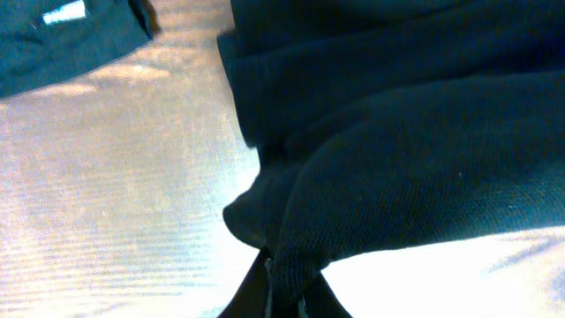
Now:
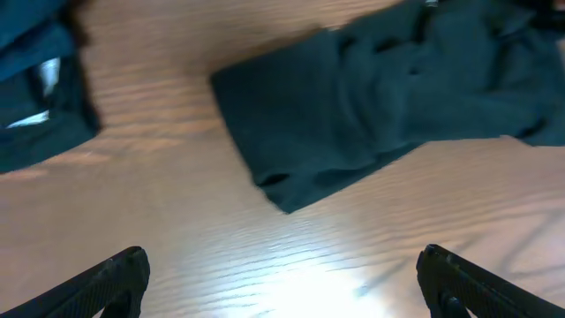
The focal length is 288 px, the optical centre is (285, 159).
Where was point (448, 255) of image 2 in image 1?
on the gripper
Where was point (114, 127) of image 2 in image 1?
[170, 31]
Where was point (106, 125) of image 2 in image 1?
[161, 28]
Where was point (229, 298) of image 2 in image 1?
hidden
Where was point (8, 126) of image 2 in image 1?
[41, 21]
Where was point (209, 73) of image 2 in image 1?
out of view
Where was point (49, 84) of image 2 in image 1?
out of view
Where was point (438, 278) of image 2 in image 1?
on the gripper
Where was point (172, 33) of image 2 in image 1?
out of view
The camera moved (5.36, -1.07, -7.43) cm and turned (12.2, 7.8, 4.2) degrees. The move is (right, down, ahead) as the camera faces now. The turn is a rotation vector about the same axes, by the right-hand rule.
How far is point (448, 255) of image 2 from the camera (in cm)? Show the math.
Same point in image 1: it moves with the camera, so can't triangulate
Depth by eye ≈ 8.2 cm
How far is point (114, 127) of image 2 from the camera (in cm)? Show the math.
Same point in image 1: (170, 31)
Lens distortion: small
Without the rotation = (170, 31) rotated by (-12.2, -7.8, -4.2) degrees = (124, 103)
Parallax in y = 103 - 127 = -24 px
Pixels from centre = 103 - 159 = -56 px
Depth = (focal length × move down - pixels from centre × move ahead) / parallax = (288 × (-1.07) - (-56) × (-7.43)) / (-24) = (-308.16 - 416.08) / (-24) = -724.24 / (-24) = 30.2 cm
